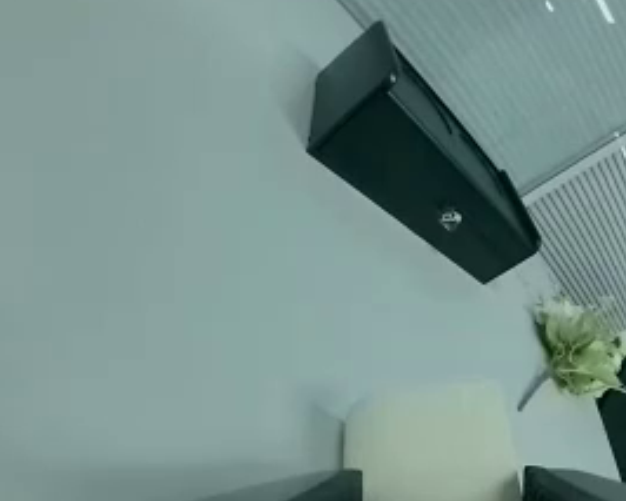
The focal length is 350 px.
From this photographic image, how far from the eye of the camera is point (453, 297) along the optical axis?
0.944ft

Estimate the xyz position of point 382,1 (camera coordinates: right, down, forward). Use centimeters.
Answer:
(11.2, -54.4, 70.7)

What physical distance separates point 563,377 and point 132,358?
1.519 ft

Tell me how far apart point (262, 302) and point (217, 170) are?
0.07m

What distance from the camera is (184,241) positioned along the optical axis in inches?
6.04

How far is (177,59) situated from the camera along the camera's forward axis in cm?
21.9

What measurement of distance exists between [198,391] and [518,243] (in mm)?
311

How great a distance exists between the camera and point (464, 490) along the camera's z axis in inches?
3.28

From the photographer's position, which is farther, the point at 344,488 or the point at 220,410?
the point at 220,410

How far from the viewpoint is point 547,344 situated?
0.42 meters

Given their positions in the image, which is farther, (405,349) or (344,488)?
(405,349)

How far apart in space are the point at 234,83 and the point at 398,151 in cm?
12.2

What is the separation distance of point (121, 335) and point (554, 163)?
1.00 meters

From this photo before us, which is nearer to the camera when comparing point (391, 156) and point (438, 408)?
point (438, 408)

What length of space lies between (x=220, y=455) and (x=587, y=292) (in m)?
1.32

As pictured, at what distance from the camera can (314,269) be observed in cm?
19.4

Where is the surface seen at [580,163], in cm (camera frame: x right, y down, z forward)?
(67.5, -25.9, 75.5)

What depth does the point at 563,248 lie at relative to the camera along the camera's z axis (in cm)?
92.1

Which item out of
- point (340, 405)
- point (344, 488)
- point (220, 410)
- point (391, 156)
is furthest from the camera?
point (391, 156)

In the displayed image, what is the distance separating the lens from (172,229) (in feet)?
0.50

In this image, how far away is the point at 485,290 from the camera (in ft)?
1.18

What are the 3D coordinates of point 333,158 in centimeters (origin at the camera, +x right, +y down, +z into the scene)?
(1.2, -6.5, 25.8)

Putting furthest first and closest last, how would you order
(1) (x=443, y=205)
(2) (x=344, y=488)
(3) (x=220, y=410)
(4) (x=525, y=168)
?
(4) (x=525, y=168) → (1) (x=443, y=205) → (3) (x=220, y=410) → (2) (x=344, y=488)
